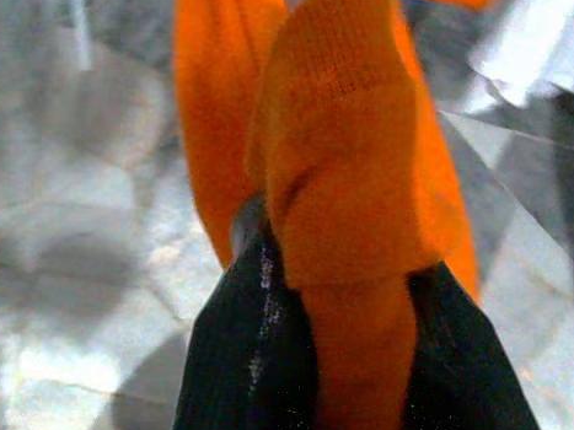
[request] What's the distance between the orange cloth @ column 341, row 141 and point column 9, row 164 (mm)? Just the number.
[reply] 933
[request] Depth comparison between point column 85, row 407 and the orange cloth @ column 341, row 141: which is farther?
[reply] point column 85, row 407
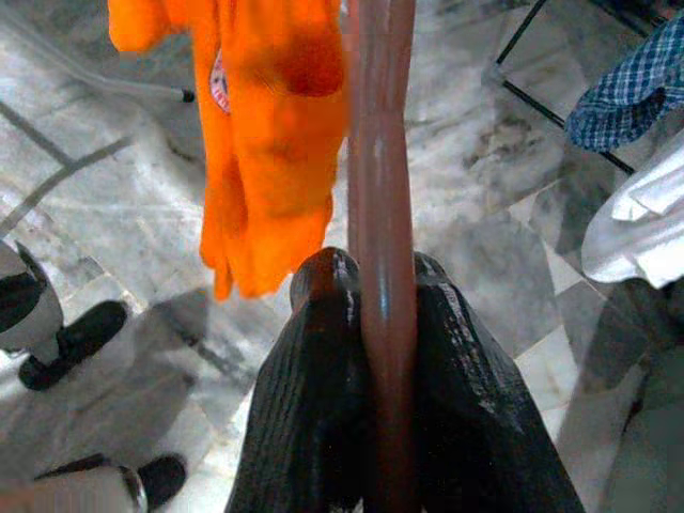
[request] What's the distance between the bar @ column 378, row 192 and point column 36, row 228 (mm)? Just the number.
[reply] 966
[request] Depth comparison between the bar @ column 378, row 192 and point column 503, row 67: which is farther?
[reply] point column 503, row 67
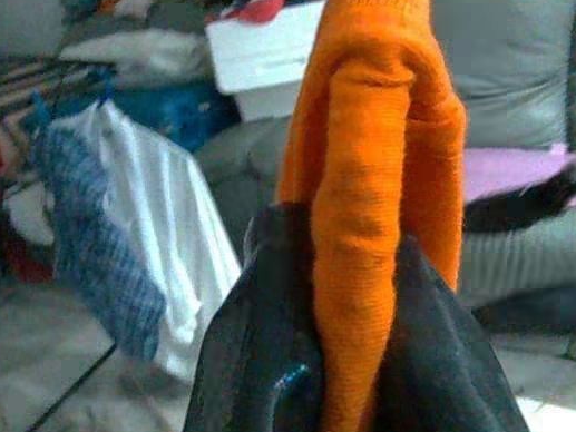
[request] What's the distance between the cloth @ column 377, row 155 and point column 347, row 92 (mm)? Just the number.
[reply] 10
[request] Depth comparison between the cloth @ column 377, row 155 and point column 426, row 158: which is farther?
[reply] point column 426, row 158
